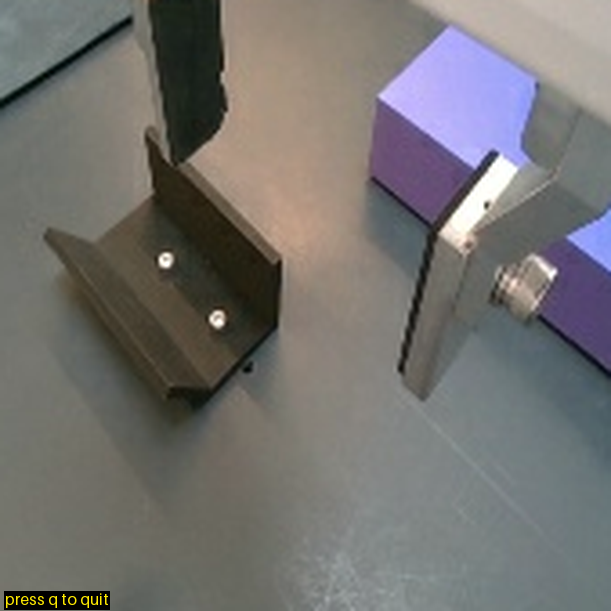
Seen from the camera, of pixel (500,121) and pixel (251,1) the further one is pixel (251,1).
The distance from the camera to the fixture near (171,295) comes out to 355 mm.
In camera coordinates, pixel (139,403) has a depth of 325 mm.
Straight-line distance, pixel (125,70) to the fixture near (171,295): 193 mm.
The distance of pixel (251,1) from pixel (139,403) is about 321 mm.
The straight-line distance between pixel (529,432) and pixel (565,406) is 28 mm.
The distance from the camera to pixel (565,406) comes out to 342 mm.
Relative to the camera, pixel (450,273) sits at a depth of 112 mm.
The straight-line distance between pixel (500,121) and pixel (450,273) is 294 mm.
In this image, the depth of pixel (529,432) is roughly 333 mm.
